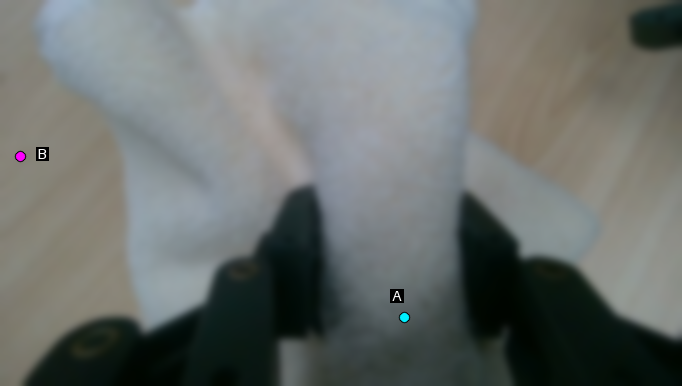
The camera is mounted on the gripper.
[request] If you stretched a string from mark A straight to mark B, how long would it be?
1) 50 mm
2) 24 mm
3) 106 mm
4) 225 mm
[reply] 4
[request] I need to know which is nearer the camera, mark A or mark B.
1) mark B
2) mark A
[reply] 2
